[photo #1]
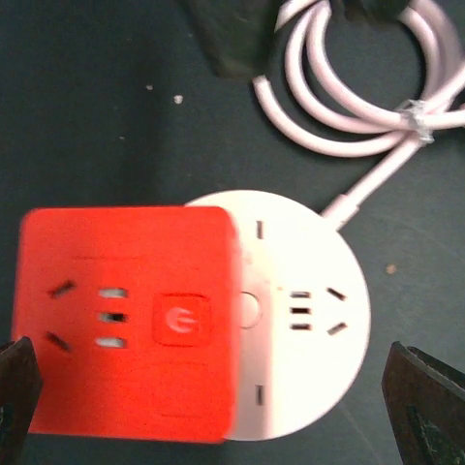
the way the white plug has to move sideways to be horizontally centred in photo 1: left.
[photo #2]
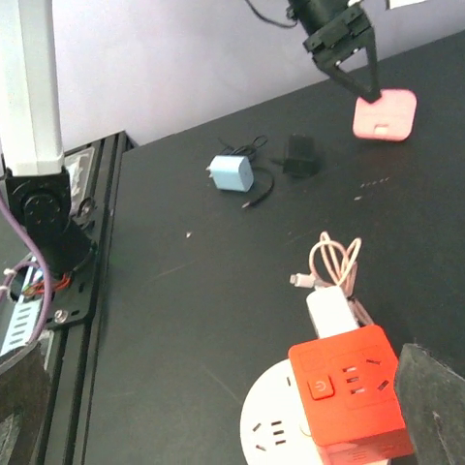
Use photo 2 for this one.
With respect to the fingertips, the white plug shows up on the right side of the frame.
